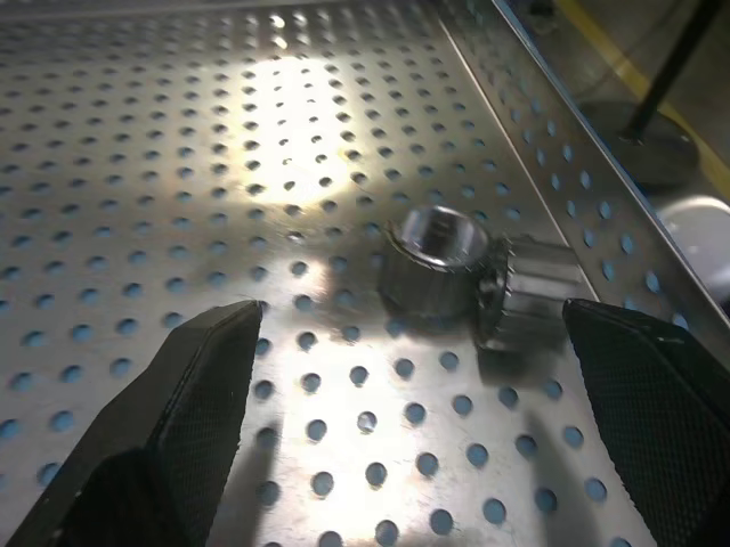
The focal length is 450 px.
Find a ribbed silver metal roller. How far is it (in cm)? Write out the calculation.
Location: (533, 276)
Opposite edges: (512, 351), (539, 243)
Span in pixels = sqrt((539 - 512)**2 + (351 - 243)**2) = 111 px
True span ~ 3.5 cm
Depth = focal length * true span / span in pixels = 450 * 3.5 / 111 = 14.2 cm
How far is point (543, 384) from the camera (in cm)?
13.7
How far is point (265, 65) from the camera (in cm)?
24.3
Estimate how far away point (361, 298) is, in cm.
15.3
